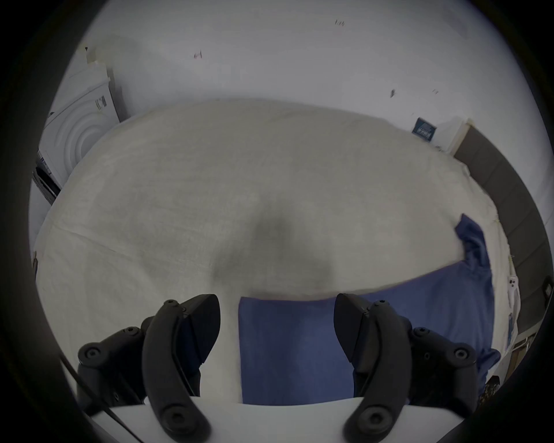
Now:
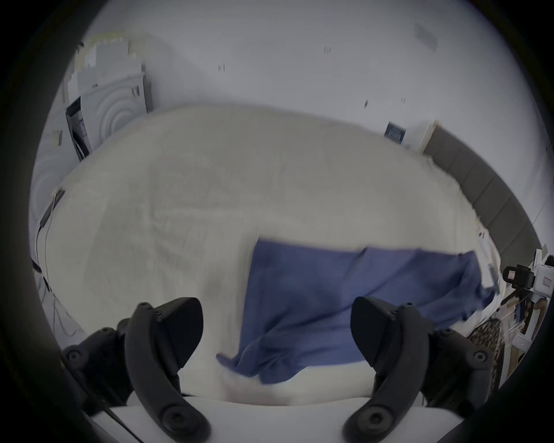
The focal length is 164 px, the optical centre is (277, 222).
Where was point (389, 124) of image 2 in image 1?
[419, 119]
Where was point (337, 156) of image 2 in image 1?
[375, 219]
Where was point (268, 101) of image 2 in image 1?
[262, 91]
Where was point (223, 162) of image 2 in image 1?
[158, 282]
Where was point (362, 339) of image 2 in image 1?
on the gripper
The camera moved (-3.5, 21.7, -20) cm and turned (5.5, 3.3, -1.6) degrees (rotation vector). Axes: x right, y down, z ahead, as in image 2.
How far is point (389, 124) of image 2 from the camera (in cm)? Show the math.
Same point in image 1: (419, 119)
Lens distortion: too large to triangulate
Depth by eye ≈ 86.4 cm
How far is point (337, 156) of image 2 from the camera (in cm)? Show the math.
Same point in image 1: (375, 219)
Lens distortion: too large to triangulate
Depth by eye ≈ 44.1 cm
